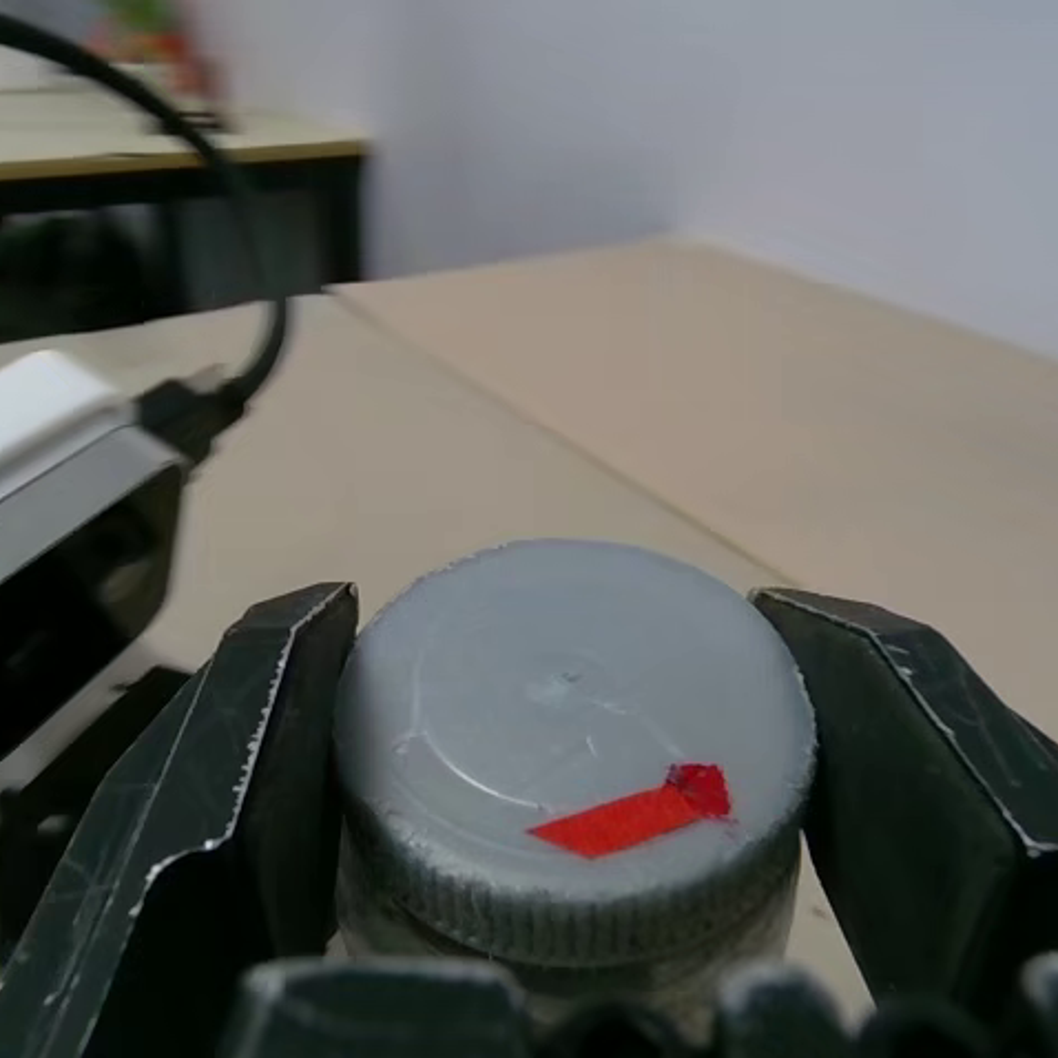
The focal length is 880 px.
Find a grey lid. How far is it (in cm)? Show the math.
Pixel: (534, 685)
Edge pixels: (339, 752), (813, 752)
Span in pixels = 813 − 339 = 474 px
Real span ≈ 4.3 cm
Depth = focal length × real span ÷ span in pixels = 880 × 4.3 ÷ 474 = 8.0 cm
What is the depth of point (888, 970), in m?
0.07
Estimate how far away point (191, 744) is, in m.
0.07
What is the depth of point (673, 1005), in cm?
6.7
